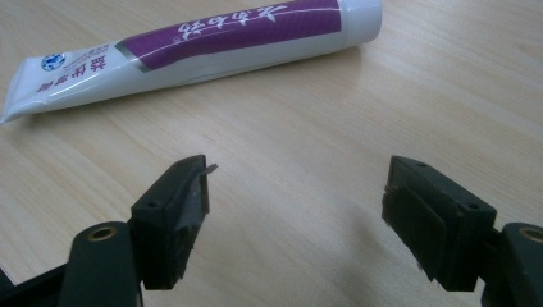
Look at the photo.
point (118, 127) depth from viewpoint ... 15 cm.
real distance point (441, 232) to the tube near (194, 44) ... 13 cm.
sensor-to-tube near (194, 44) distance ... 14 cm.
range to point (164, 195) ... 7 cm.
